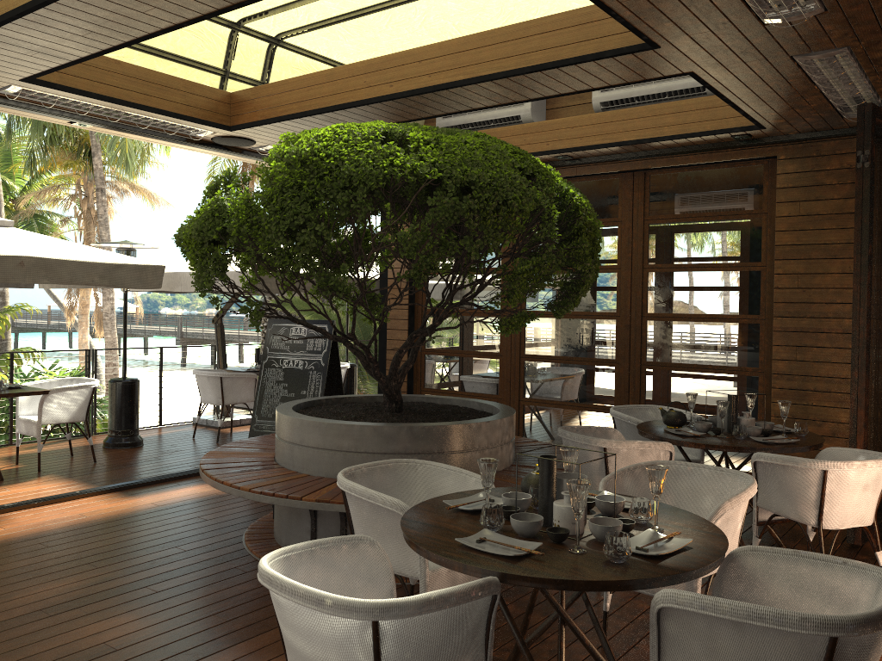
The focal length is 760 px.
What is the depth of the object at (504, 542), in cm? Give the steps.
Endpoints: (456, 538), (541, 553)
True span ≈ 28.2 cm
Apparent span = √((541 - 456)² + (553 - 538)²) = 86 px
Depth = focal length · true span / apparent span = 760 · 28.2 / 86 = 249.2 cm
